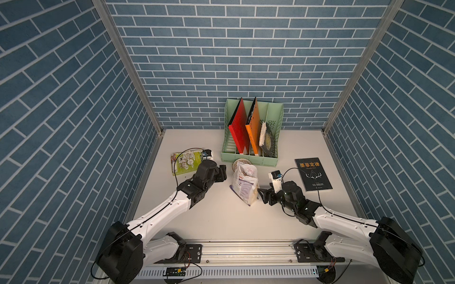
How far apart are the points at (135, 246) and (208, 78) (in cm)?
83.3
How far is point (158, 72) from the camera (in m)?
0.943
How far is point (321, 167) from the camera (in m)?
1.035
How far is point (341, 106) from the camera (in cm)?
109.9
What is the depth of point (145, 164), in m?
1.098
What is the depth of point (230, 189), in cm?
94.1
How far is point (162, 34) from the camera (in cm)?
80.3
